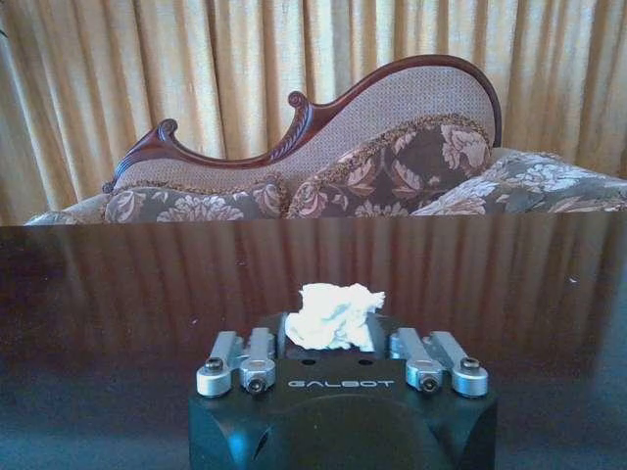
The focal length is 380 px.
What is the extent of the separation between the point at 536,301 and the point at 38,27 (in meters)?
2.616

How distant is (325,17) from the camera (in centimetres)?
187.1

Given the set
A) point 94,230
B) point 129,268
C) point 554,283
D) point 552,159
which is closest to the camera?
point 554,283

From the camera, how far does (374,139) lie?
1.345 m

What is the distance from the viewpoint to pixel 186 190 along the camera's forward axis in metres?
1.498

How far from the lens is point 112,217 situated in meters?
1.422

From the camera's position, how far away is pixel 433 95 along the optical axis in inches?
57.24

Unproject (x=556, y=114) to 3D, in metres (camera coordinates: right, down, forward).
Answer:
(1.299, -0.648, 1.997)

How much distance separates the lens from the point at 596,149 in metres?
2.055

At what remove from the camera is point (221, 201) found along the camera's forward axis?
1469 mm

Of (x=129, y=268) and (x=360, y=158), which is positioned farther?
(x=360, y=158)

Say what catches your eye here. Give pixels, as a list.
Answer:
- white scrap (335, 315)

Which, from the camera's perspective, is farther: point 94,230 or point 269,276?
point 94,230

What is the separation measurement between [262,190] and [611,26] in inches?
74.73

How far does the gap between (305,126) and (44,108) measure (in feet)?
5.358

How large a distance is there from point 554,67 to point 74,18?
2.501 metres

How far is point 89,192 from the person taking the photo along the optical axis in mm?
2289

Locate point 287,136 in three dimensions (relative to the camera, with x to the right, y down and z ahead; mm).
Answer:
(-91, -423, 1611)
